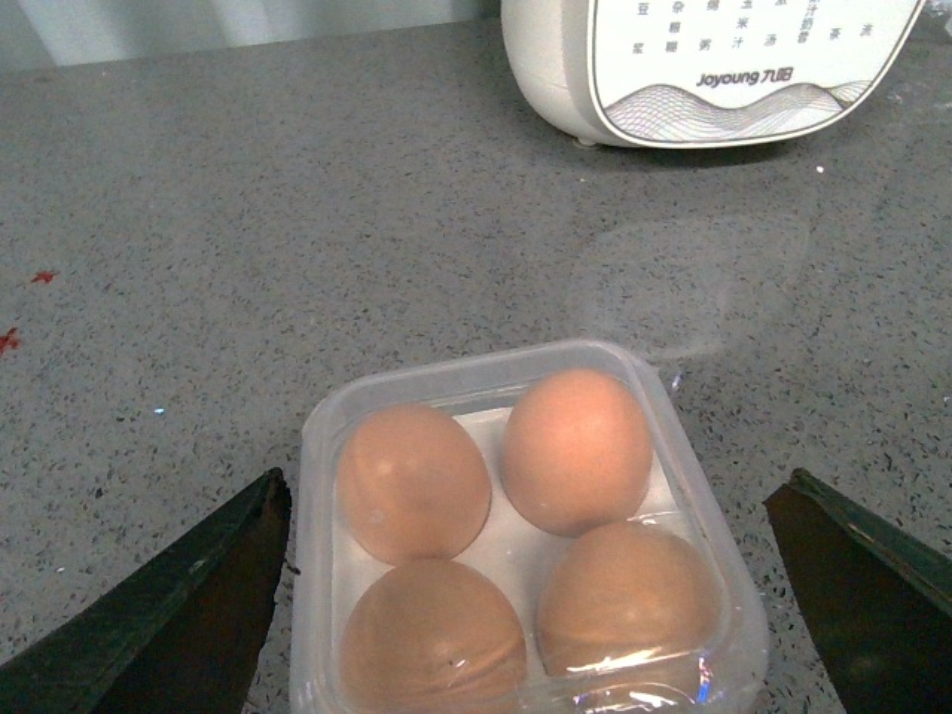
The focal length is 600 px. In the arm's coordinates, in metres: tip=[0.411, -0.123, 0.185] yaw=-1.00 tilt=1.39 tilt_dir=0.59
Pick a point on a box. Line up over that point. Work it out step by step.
Box: pixel (444, 383)
Spot straight below the gripper: (530, 616)
Gap right in the picture: about -0.019 m
Gap up in the picture: about 0.054 m
Picture right, in the arm's axes = (cos(yaw), sin(yaw)) = (cos(-1.00), sin(-1.00)) = (0.540, -0.841)
Picture up, in the arm's axes = (-sin(yaw), cos(yaw)) = (0.841, 0.540)
Move = gap right * picture right + gap up * picture up = -0.019 * (0.540, -0.841) + 0.054 * (0.841, 0.540) = (0.035, 0.045) m
Target = tip + move = (0.411, -0.123) + (0.035, 0.045) = (0.446, -0.078) m
Distance to move = sqrt(0.035^2 + 0.045^2) = 0.057 m
Lined up before moving (within 0.02 m)? 0.057 >= 0.02, so no
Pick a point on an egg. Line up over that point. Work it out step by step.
Egg: pixel (576, 438)
Spot straight below the gripper: (530, 616)
Gap right in the picture: about 0.014 m
Gap up in the picture: about 0.039 m
Picture right, in the arm's axes = (cos(yaw), sin(yaw)) = (cos(-1.00), sin(-1.00)) = (0.540, -0.841)
Picture up, in the arm's axes = (-sin(yaw), cos(yaw)) = (0.841, 0.540)
Move = gap right * picture right + gap up * picture up = 0.014 * (0.540, -0.841) + 0.039 * (0.841, 0.540) = (0.040, 0.009) m
Target = tip + move = (0.411, -0.123) + (0.040, 0.009) = (0.451, -0.114) m
Distance to move = sqrt(0.040^2 + 0.009^2) = 0.041 m
Lined up before moving (within 0.02 m)? 0.041 >= 0.02, so no
